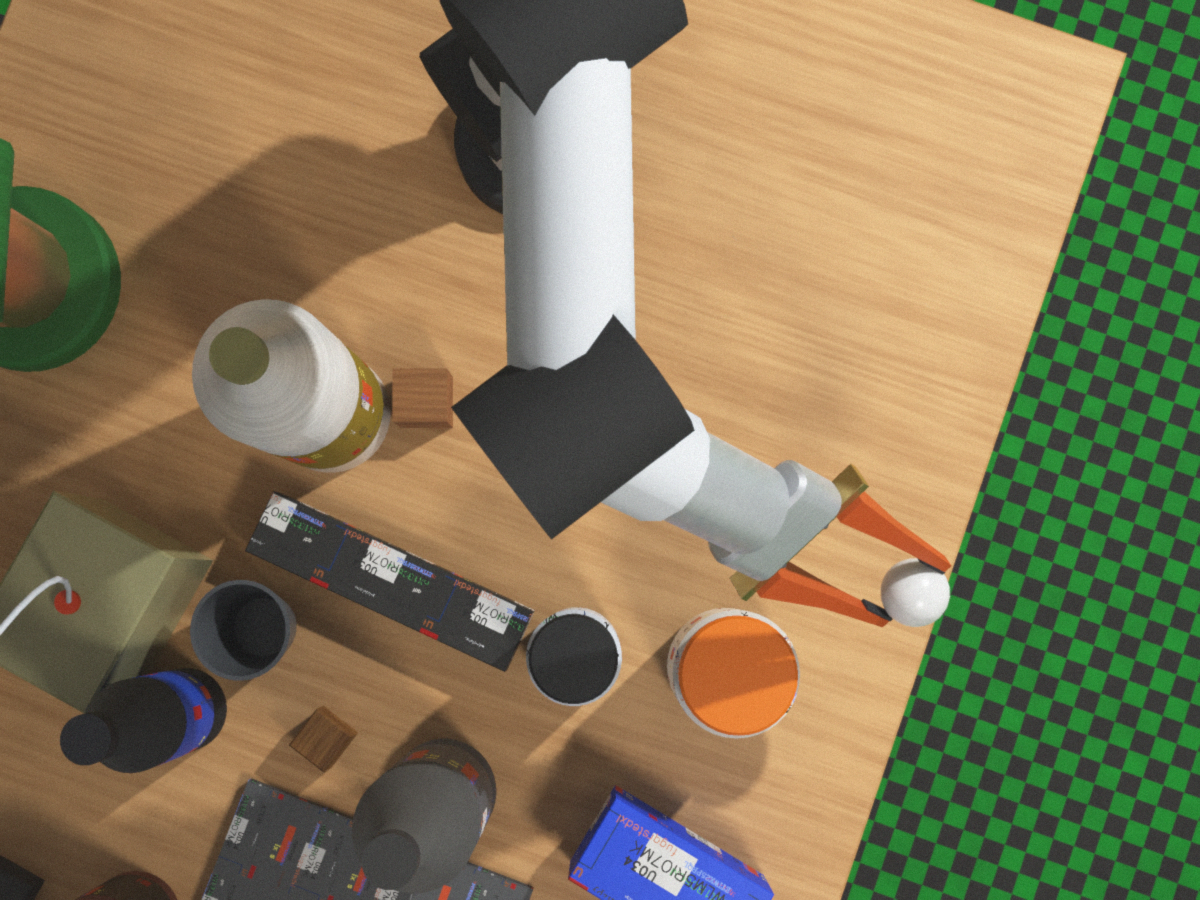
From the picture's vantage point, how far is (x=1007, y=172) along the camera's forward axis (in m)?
1.222

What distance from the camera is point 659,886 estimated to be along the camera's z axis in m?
1.107

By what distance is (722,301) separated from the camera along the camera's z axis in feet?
3.986

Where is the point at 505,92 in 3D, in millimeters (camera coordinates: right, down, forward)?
(-45, -171, 785)

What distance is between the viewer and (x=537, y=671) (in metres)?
1.065

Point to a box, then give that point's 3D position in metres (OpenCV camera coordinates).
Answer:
(390,581), at (-0.148, 0.093, 1.162)

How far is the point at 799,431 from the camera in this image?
1.207 m

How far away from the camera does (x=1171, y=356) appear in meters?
1.959

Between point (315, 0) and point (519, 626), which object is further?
point (315, 0)

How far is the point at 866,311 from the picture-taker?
1.214 metres

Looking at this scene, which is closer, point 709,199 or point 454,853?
point 454,853

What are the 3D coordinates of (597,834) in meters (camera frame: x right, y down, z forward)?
(-0.002, 0.260, 1.110)

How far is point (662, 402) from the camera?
2.557 feet

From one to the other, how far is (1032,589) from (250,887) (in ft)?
3.571

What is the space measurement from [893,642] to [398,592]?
359mm

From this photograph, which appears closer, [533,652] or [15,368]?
[533,652]

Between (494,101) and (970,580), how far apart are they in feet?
3.739

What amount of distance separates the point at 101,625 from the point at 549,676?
0.299 meters
